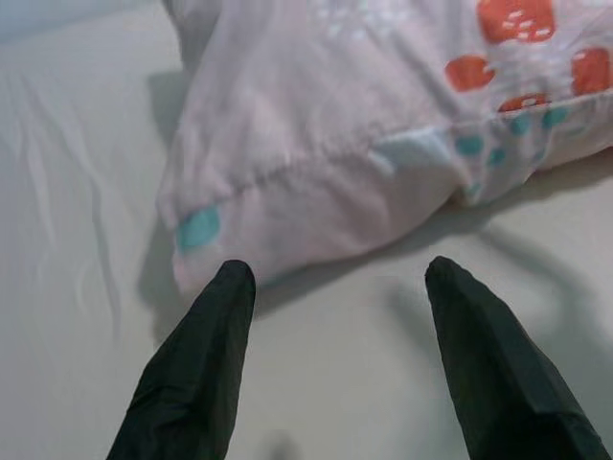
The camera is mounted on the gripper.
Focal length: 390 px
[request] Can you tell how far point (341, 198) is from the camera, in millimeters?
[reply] About 209 millimeters.
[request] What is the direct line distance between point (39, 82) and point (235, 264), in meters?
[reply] About 0.642 meters.
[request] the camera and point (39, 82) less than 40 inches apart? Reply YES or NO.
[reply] YES.
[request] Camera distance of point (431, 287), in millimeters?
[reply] About 104 millimeters.
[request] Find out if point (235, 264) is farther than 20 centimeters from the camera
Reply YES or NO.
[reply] NO.
